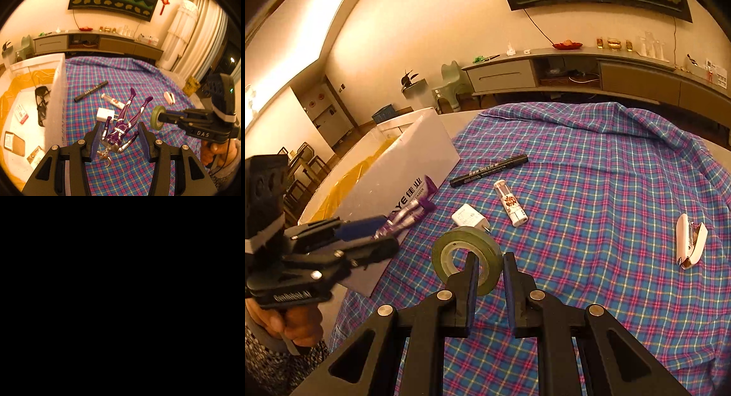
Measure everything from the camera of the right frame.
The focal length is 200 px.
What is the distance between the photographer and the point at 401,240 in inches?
11.11

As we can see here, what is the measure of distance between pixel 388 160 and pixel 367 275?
0.168m

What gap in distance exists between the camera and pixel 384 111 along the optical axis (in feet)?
9.072

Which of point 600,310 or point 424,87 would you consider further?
point 424,87

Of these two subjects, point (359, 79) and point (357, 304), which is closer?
point (357, 304)

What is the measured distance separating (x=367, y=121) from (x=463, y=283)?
5.005 m

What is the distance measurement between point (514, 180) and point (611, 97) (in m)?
1.387

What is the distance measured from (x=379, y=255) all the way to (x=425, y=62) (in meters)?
2.526

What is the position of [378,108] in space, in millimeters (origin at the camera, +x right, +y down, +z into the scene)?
(-2155, -1788, 3105)

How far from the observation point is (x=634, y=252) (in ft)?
0.523

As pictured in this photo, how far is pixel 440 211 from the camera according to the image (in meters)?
0.298

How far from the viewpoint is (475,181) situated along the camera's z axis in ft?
1.042

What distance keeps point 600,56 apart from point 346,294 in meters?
1.548

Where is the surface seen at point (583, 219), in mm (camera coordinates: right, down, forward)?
(112, 25, 209)

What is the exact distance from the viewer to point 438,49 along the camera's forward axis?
1.645m

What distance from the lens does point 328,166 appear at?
3003 mm

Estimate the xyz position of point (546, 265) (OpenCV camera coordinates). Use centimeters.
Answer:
(6.2, 7.1, 19.1)

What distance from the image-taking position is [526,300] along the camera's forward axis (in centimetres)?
7.5

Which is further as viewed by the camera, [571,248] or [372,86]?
[372,86]

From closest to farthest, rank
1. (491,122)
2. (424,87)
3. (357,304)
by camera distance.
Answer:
(357,304) → (491,122) → (424,87)

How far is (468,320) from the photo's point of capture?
0.217 ft

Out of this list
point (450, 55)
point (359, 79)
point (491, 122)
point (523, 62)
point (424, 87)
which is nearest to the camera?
point (491, 122)

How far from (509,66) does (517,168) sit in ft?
4.380
